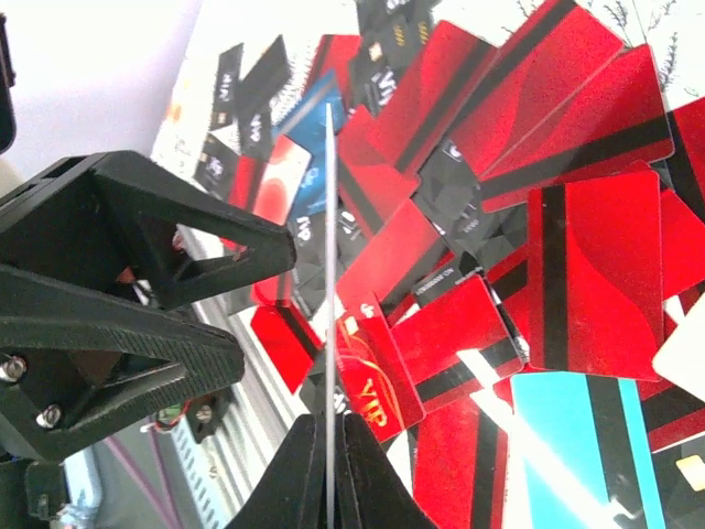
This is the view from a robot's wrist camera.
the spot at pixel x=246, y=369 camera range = 40.1 centimetres.
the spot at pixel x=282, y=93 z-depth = 40.7 centimetres.
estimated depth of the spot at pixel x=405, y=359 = 28.1 centimetres.
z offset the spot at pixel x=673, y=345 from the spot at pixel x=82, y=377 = 4.2 centimetres.
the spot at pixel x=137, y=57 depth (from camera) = 57.2 centimetres.
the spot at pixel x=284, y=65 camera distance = 41.0 centimetres.
